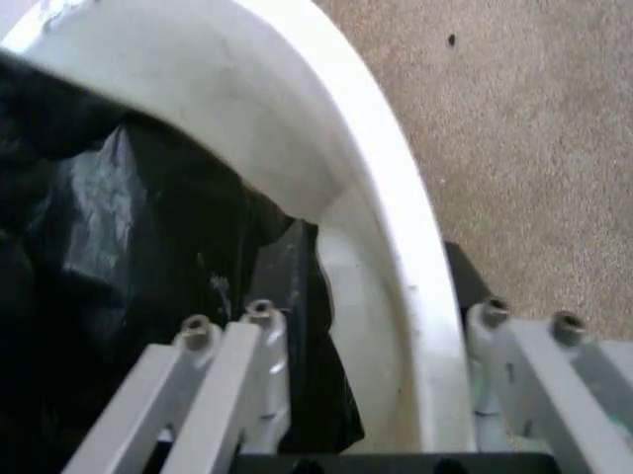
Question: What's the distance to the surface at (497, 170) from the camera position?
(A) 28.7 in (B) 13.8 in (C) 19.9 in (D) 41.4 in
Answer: B

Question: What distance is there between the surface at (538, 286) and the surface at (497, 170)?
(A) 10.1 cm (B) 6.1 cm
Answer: A

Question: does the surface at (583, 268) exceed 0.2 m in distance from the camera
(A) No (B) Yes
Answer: B

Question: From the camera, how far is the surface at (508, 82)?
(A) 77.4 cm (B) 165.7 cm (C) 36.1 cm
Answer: C

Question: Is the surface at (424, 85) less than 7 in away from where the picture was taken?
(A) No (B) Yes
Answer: A

